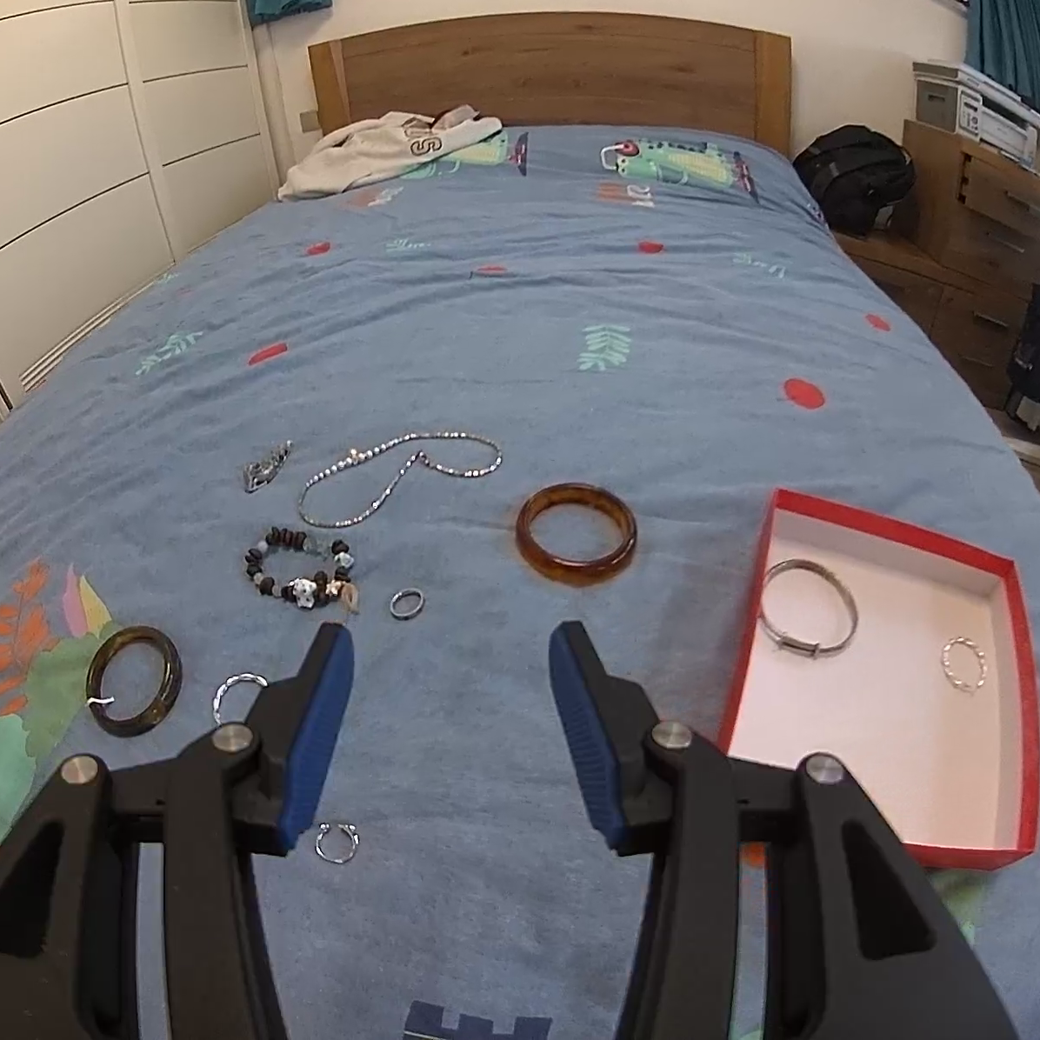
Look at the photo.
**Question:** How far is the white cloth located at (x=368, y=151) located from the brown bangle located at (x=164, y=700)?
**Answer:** around 1398 millimeters

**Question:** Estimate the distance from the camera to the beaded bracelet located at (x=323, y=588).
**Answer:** around 317 millimeters

